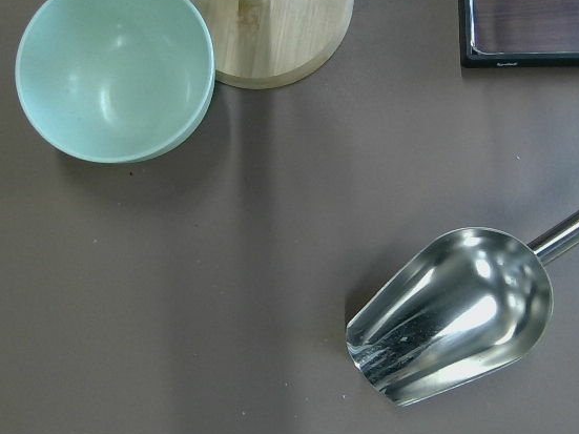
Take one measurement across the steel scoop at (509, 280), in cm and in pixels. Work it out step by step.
True size ≈ 8.1 cm
Edges: (488, 229), (536, 341)
Apparent size = √((536 − 488)² + (341 − 229)²) = 122 px
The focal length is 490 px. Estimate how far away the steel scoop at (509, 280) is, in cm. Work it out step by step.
Depth = focal length × true size / apparent size = 490 × 8.1 / 122 = 32.5 cm
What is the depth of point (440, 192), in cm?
37.5
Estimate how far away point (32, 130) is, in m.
0.381
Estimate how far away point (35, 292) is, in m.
0.369
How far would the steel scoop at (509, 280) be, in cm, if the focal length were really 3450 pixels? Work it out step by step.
Depth = focal length × true size / apparent size = 3450 × 8.1 / 122 = 229.1 cm
